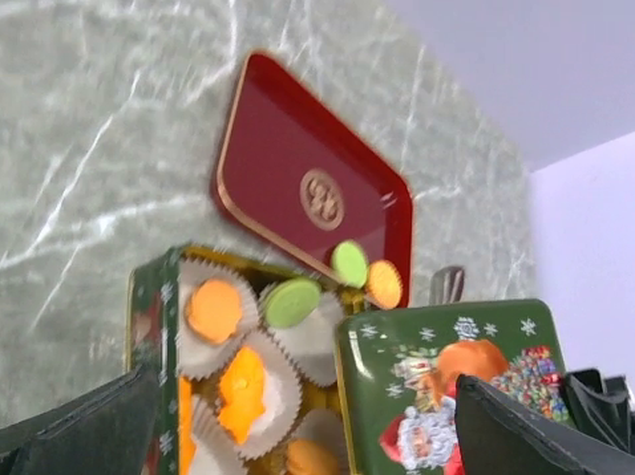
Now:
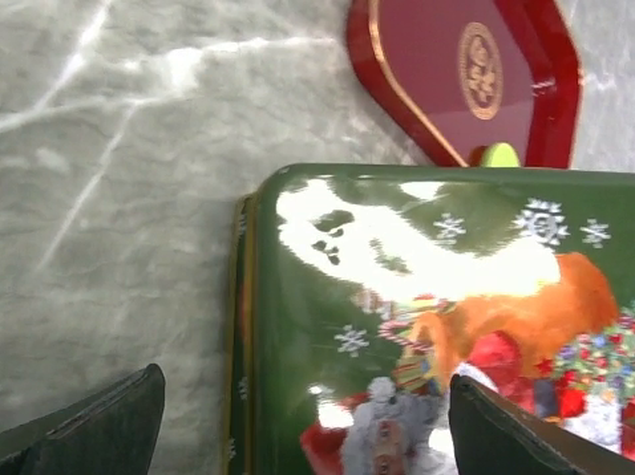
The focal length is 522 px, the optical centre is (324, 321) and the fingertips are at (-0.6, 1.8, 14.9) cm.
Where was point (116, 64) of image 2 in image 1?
[67, 227]
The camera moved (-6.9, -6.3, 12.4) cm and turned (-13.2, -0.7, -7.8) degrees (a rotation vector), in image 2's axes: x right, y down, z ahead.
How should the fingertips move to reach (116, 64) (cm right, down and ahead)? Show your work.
Match in image 1: (67, 227)
Lens distortion: small
Without the rotation = (67, 227) rotated by (13.2, 0.7, 7.8) degrees = (79, 59)
Shift in x = 79 − 116 = -37 px
Pixels from centre = 79 − 324 = -245 px
Depth = (focal length × move right − pixels from centre × move ahead) / shift = (522 × (-6.9) − (-245) × 12.4) / (-37) = (-3601.8 − (-3038)) / (-37) = -563.8 / (-37) = 15.2 cm
Right of the camera ≈ -6.1 cm
Down from the camera ≈ -7.7 cm
Offset = (right, down, depth) − fingertips = (-6.1, -7.7, 15.2) − (-0.6, 1.8, 14.9) = (-5.5, -9.5, 0.3) cm
Is that point where the fingertips would close? no
